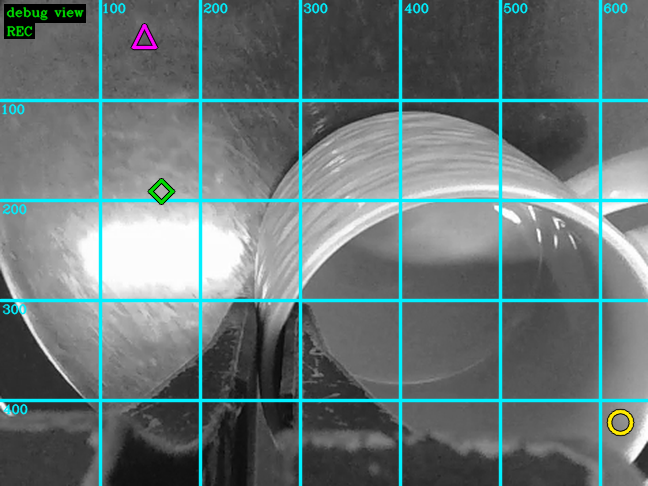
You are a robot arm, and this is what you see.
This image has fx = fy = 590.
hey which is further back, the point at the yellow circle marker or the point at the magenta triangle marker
point at the magenta triangle marker
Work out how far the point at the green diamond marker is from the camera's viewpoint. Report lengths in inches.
7.9
